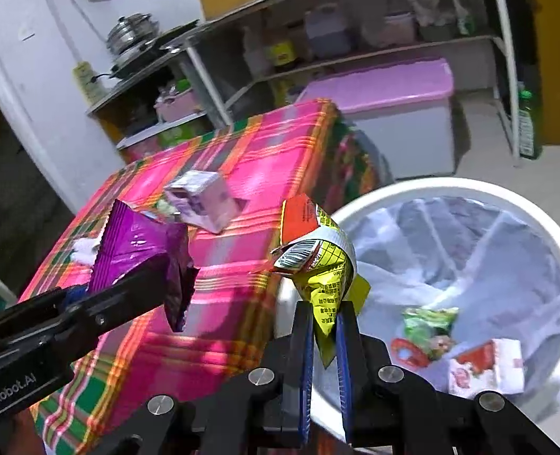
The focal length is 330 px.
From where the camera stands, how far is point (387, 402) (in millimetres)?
70

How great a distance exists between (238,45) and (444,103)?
92.5 centimetres

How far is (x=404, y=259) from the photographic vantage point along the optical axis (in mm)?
332

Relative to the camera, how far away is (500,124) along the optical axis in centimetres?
103.8

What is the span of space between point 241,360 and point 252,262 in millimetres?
88

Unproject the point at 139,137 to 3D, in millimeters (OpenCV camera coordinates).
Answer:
(-692, -429, 1440)

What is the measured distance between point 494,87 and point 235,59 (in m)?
1.117

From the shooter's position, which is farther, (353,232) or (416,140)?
(416,140)

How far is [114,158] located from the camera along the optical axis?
1524 mm

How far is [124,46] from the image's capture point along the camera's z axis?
4.462 feet

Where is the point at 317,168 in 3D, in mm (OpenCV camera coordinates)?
(43, -69, 379)

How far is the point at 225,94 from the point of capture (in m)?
1.196

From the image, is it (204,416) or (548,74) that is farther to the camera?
(548,74)

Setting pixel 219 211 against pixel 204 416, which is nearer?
pixel 204 416

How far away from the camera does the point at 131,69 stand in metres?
1.170

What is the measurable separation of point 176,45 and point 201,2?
0.418 metres

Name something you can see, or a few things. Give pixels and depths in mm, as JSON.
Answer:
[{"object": "small carton", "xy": [487, 368], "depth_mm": 213}, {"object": "bin", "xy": [556, 246], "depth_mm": 182}]

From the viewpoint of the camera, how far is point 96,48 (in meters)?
1.343
